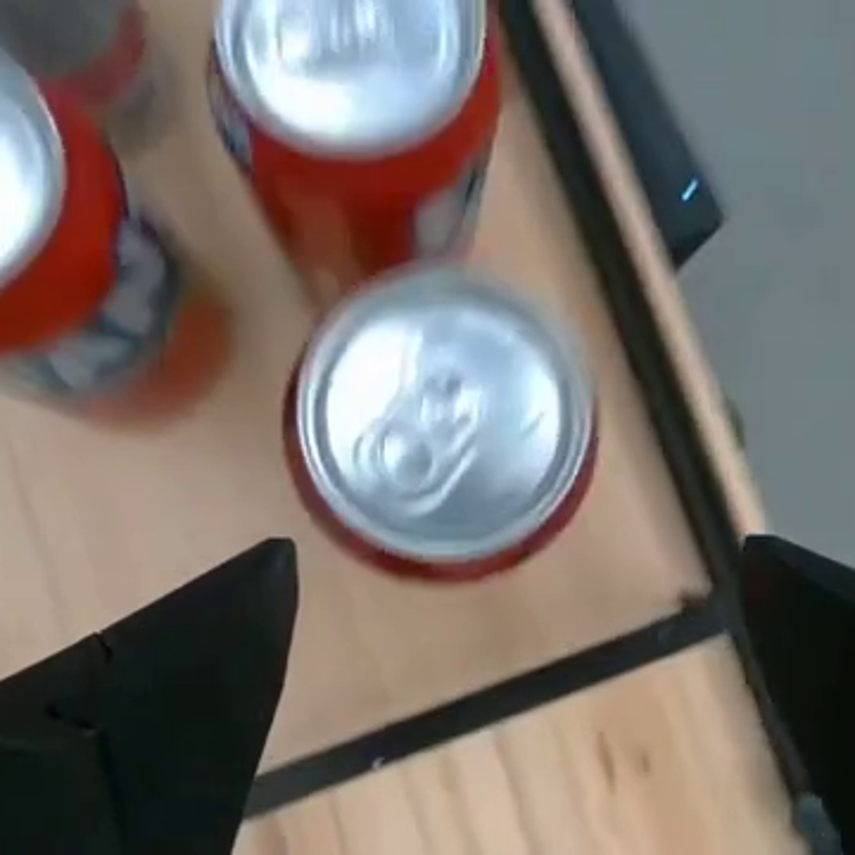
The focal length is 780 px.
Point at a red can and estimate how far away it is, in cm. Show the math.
Position in the image: (352, 81)
Opposite edges: (231, 153), (488, 153)
Span in the image = 488 - 231 = 257 px
True span ≈ 5.5 cm
Distance = focal length · true span / span in the image = 780 · 5.5 / 257 = 16.7 cm
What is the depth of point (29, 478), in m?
0.402
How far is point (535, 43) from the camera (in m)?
0.445
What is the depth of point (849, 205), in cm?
134.5
